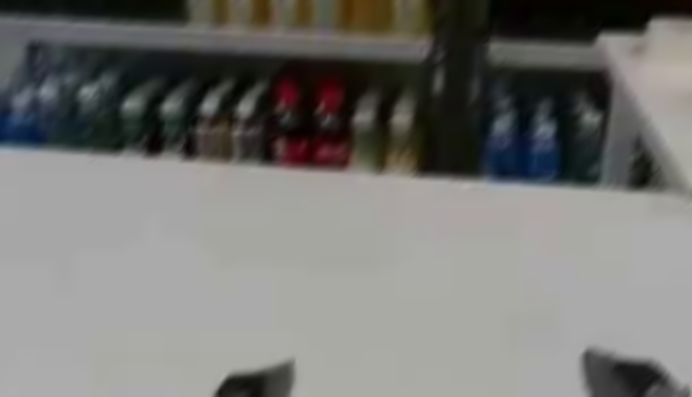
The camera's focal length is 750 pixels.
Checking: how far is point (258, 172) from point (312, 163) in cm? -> 80.7
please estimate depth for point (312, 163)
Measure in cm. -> 140.7
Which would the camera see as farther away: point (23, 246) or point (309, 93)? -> point (309, 93)
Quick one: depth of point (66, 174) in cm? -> 59.8
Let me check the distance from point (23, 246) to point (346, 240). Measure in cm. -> 20.3
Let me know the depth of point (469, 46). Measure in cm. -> 119.5
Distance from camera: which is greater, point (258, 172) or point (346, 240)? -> point (258, 172)
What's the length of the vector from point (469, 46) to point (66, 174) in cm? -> 76.1
